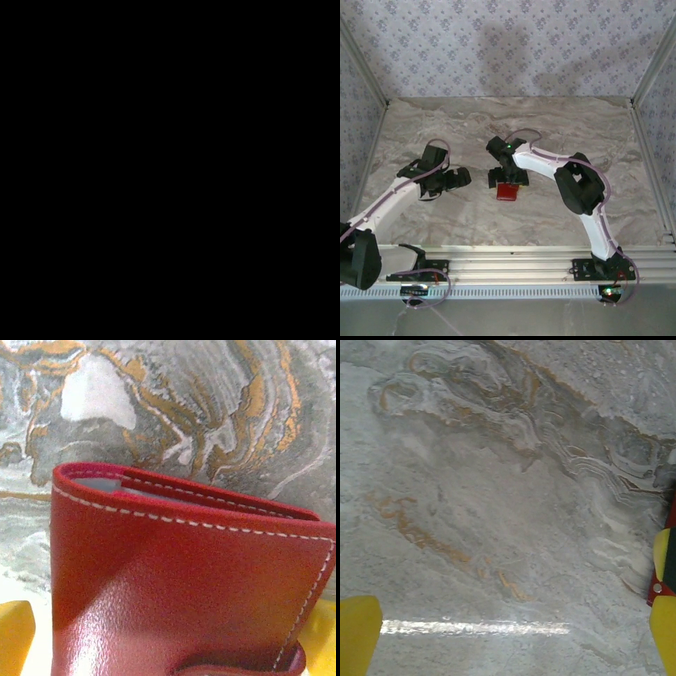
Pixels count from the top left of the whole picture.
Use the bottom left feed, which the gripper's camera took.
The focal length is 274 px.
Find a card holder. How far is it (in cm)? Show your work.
Position in the image: (188, 578)
Endpoints: (51, 569), (333, 569)
Size in the image = 333 - 51 = 282 px
True size ≈ 7.3 cm
Distance from the camera = focal length · true size / size in the image = 274 · 7.3 / 282 = 7.1 cm
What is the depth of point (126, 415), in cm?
7.5
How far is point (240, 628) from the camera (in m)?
0.07
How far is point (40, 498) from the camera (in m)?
0.09
